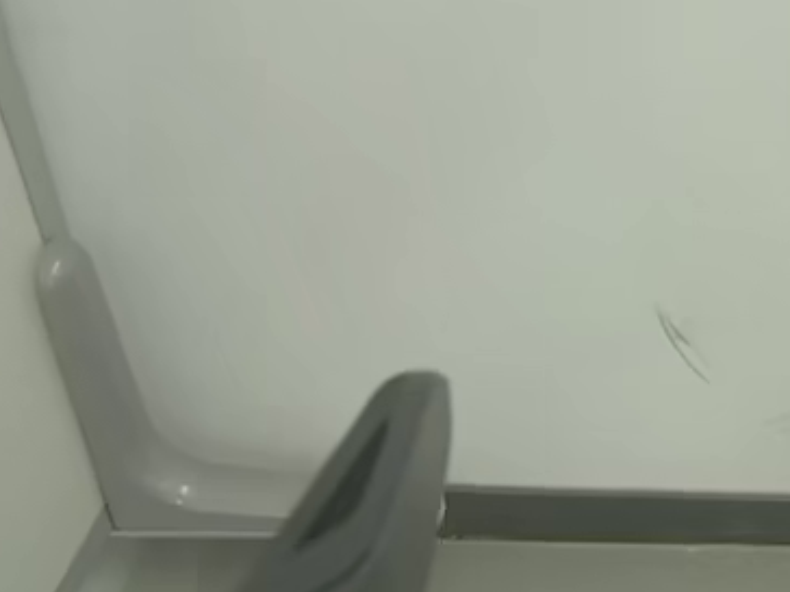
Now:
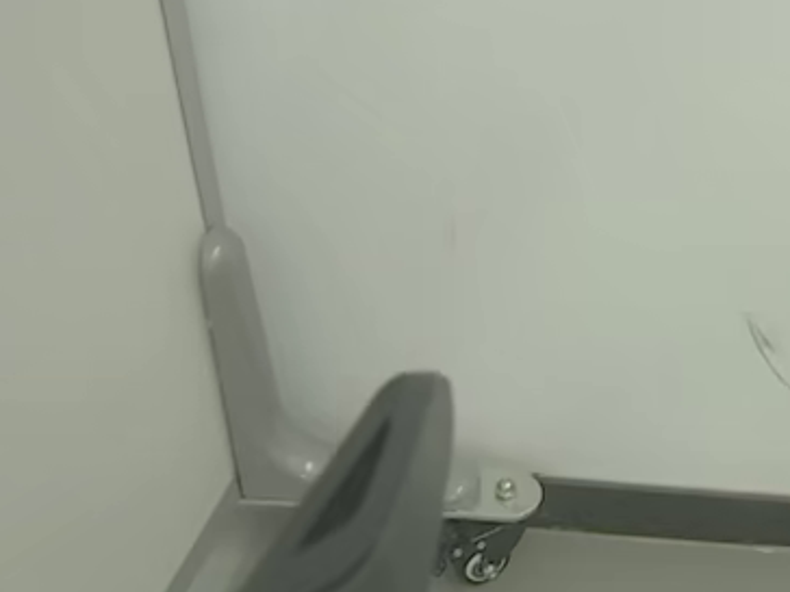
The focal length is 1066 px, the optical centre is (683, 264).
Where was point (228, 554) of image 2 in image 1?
[108, 584]
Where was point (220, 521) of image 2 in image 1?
[92, 553]
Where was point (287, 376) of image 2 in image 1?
[155, 395]
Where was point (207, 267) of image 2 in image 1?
[47, 284]
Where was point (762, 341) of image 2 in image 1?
[675, 334]
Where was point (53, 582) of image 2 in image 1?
out of view
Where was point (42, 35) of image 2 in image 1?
out of view
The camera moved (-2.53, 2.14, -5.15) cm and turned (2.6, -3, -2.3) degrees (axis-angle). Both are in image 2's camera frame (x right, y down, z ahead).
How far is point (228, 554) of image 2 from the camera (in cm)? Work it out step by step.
Match in image 1: (108, 584)
Lens distortion: too large to triangulate
Estimated depth: about 68.3 cm
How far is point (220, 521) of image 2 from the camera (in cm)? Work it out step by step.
Match in image 1: (92, 553)
Lens distortion: too large to triangulate
Estimated depth: about 67.1 cm
